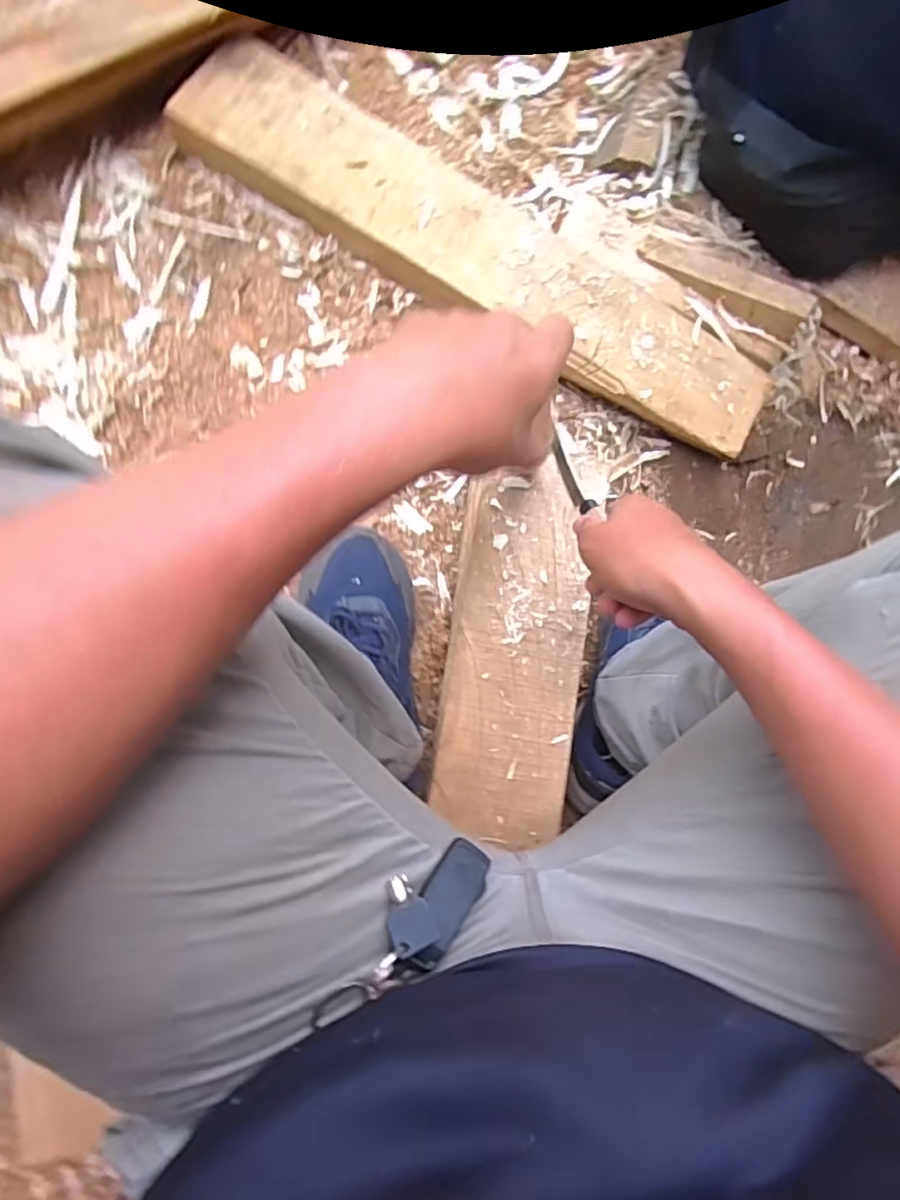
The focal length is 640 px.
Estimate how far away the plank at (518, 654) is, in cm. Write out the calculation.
Endpoints: (547, 460), (494, 843)
Actual size ≈ 35.0 cm
Size in pixels = √((547 − 494)² + (843 − 460)²) = 387 px
Distance from the camera = focal length × actual size ÷ size in pixels = 640 × 35.0 ÷ 387 = 57.9 cm
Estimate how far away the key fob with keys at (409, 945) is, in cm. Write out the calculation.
Endpoints: (481, 850), (312, 1028)
Actual size ≈ 12.8 cm
Size in pixels = √((481 − 312)² + (1028 − 850)²) = 245 px
Distance from the camera = focal length × actual size ÷ size in pixels = 640 × 12.8 ÷ 245 = 33.4 cm
